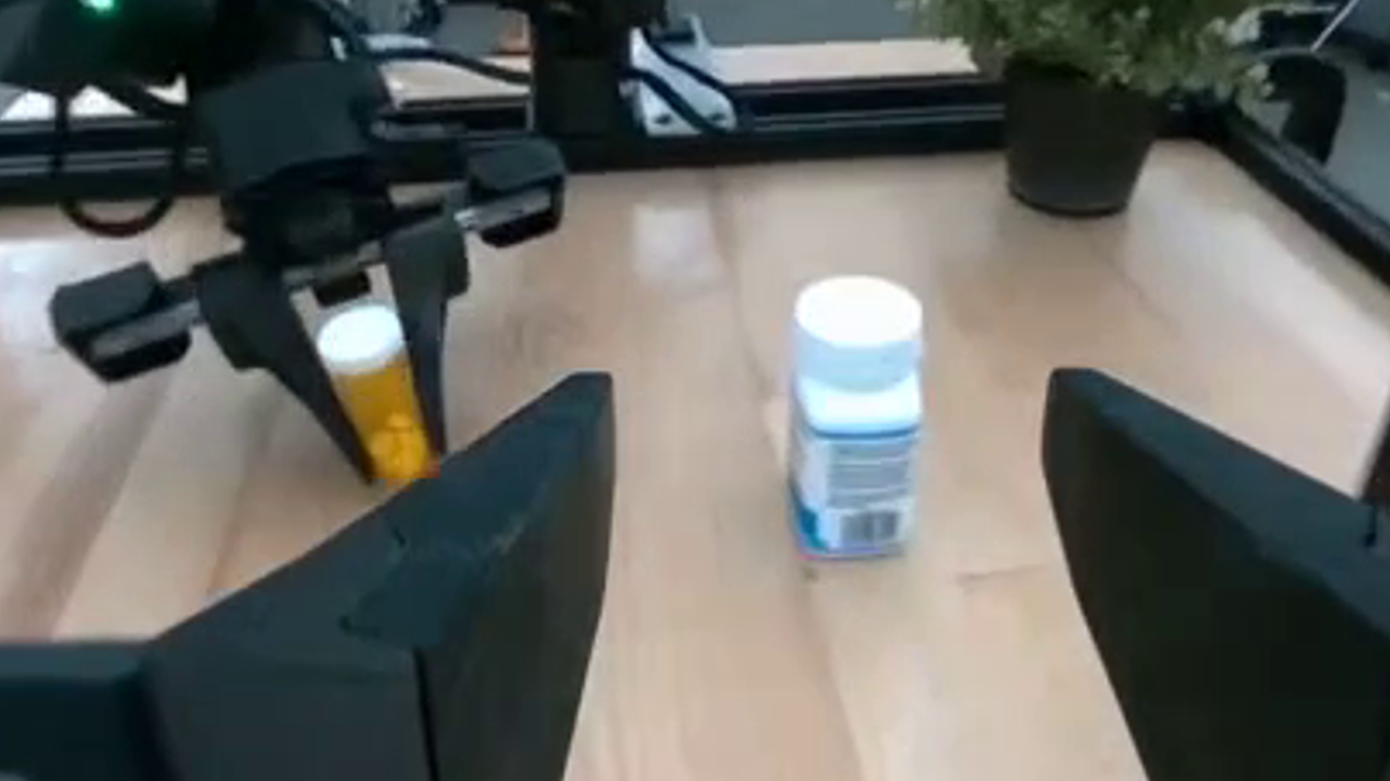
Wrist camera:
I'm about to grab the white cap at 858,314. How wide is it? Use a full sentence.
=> To grasp the white cap at 858,314, the gripper must open about 3.7 centimeters.
